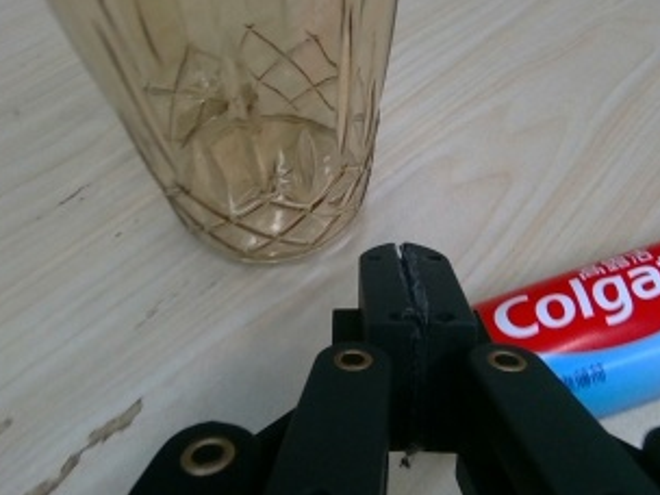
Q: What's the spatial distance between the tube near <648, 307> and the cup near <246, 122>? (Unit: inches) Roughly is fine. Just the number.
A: 5
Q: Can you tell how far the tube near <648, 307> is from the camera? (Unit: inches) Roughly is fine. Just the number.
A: 5
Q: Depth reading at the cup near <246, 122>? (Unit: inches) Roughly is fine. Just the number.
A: 5
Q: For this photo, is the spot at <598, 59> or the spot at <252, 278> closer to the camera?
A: spot at <252, 278>
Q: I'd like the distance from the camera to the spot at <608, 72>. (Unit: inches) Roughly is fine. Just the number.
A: 8
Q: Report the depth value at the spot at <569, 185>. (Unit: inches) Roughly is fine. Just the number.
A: 7
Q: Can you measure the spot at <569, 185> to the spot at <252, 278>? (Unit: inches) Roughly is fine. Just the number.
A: 5
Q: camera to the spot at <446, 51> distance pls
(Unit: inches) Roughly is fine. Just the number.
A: 8
